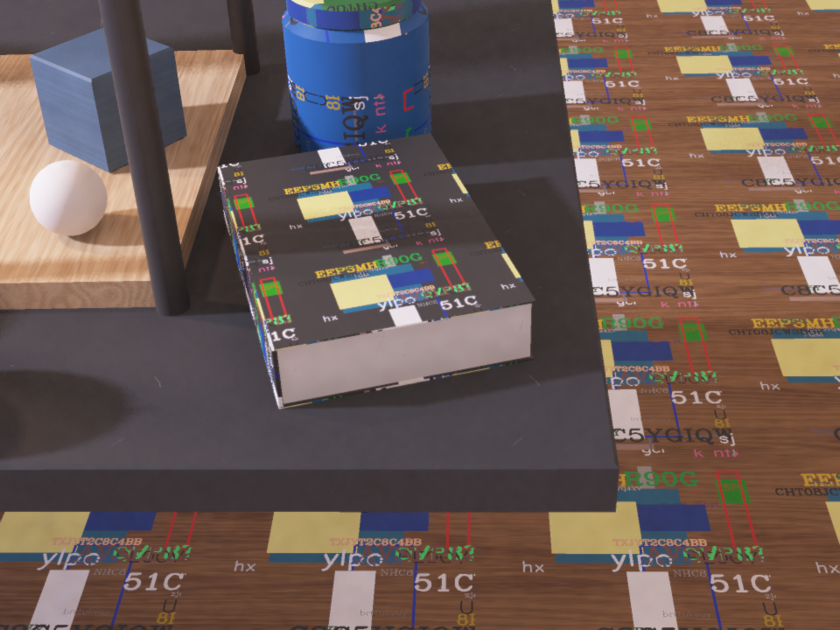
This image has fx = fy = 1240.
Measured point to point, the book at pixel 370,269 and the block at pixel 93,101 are 220mm apart.
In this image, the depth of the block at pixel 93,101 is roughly 721mm.
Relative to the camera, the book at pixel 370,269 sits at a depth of 618mm.
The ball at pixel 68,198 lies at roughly 663mm from the camera.
